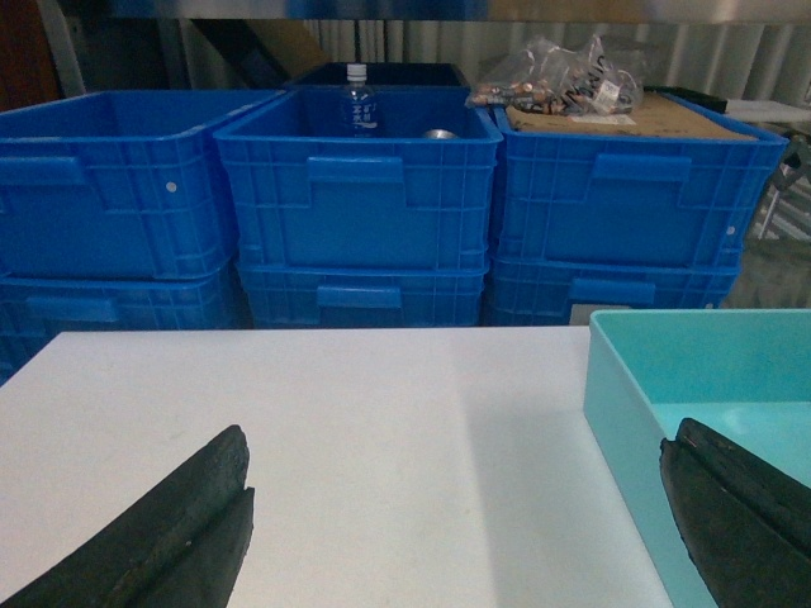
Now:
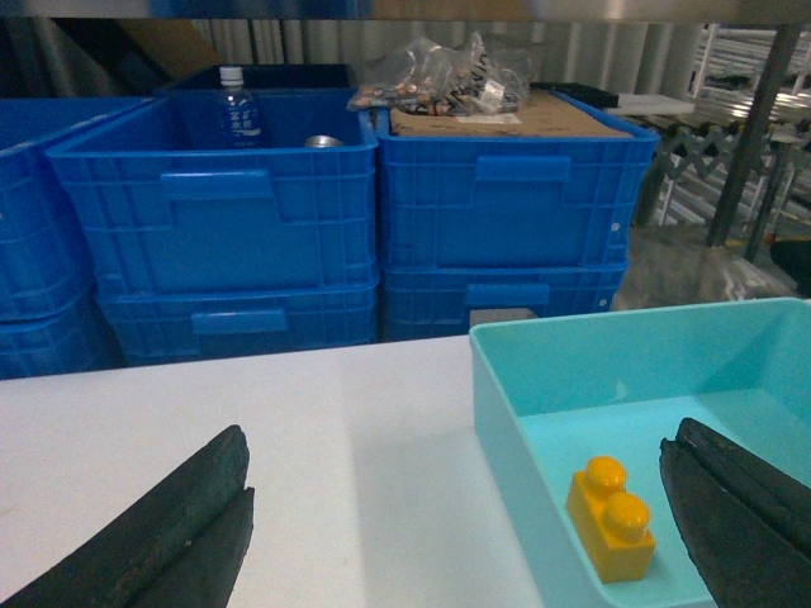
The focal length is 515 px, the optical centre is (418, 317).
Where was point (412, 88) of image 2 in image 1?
[528, 87]
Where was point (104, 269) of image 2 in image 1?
[247, 240]
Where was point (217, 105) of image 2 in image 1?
[342, 99]
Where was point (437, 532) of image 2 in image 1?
[552, 498]
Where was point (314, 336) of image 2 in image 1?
[424, 316]
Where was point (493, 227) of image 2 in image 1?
[604, 223]
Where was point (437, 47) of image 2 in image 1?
[556, 48]
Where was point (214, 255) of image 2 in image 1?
[343, 233]
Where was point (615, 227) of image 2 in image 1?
[730, 230]
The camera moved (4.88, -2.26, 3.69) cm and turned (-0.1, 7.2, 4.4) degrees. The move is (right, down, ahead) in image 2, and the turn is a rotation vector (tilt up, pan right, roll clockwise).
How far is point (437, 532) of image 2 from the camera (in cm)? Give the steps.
Match in image 1: (552, 498)
Lens distortion: small
With the camera's turn undone = (552, 498) rotated by (0.1, -7.2, -4.4) degrees = (498, 484)
Parallax in x = 498 − 437 = 61 px
Pixels from centre = 498 − 418 = 80 px
Depth = (focal length × move right − pixels from centre × move ahead) ÷ parallax = (515 × 4.88 − 80 × 3.69) ÷ 61 = (2513.2 − 295.2) ÷ 61 = 2218 ÷ 61 = 36.4 cm
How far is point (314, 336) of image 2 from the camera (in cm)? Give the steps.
Match in image 1: (424, 316)
Lens distortion: small
With the camera's turn undone = (424, 316) rotated by (0.1, -7.2, -4.4) degrees = (359, 317)
Parallax in x = 359 − 314 = 45 px
Pixels from centre = 359 − 418 = -59 px
Depth = (focal length × move right − pixels from centre × move ahead) ÷ parallax = (515 × 4.88 − (-59) × 3.69) ÷ 45 = (2513.2 − (-217.71)) ÷ 45 = 2730.91 ÷ 45 = 60.7 cm
